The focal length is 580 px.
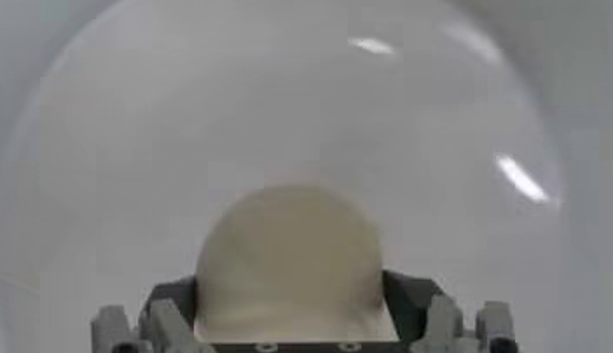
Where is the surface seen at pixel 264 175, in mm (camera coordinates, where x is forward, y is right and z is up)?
(316, -24, 1)

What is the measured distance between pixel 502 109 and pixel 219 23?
0.166 metres

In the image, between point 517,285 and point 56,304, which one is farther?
point 517,285

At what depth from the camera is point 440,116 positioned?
1.100 ft

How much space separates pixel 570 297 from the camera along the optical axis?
1.242ft

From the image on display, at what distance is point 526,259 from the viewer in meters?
0.345

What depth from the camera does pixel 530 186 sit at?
341 millimetres

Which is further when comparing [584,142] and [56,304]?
[584,142]

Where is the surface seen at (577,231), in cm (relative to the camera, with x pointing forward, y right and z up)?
(37.9, 17.2, -3.5)

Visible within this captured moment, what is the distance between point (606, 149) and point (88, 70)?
32.2cm

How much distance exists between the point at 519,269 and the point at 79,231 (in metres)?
0.248

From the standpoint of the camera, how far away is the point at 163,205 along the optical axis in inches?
11.81

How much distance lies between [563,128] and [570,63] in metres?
0.042

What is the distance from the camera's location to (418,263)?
0.341 meters

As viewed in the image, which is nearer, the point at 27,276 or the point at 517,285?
the point at 27,276

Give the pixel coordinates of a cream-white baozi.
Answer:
(290, 254)

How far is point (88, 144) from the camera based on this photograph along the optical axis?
0.920 feet

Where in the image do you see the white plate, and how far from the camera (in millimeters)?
[282, 53], 310 millimeters

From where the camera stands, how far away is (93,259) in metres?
0.288
